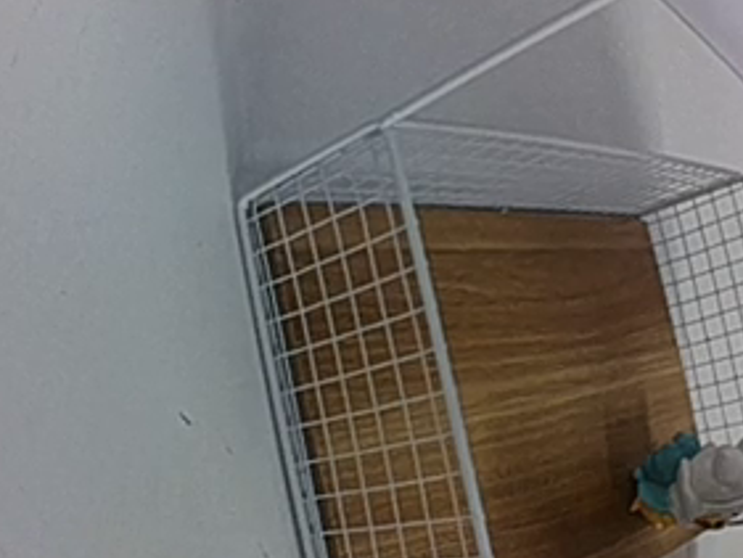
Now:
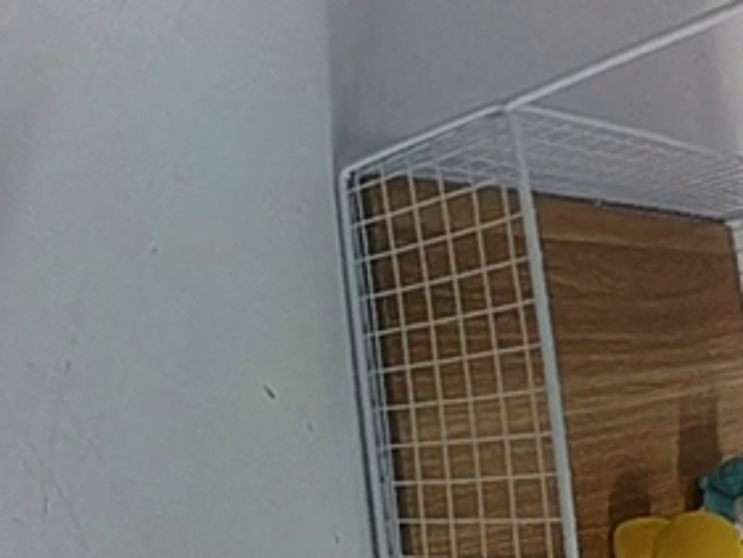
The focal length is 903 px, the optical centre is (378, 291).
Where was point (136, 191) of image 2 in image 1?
[39, 237]
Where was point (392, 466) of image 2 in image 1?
[312, 481]
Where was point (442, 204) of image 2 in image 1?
[334, 225]
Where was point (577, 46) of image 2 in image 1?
[472, 58]
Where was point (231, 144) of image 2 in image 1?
[129, 184]
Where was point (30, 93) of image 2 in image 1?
out of view
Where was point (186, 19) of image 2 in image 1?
[77, 69]
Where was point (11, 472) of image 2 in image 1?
out of view
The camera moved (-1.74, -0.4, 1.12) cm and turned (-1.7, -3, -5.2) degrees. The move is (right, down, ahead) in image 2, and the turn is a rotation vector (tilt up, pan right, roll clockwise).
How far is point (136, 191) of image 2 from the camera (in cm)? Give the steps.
In image 1: (39, 237)
Lens distortion: too large to triangulate
Depth by eye ≈ 26.9 cm
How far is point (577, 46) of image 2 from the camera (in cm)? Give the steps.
In image 1: (472, 58)
Lens distortion: too large to triangulate
Depth by eye ≈ 45.4 cm
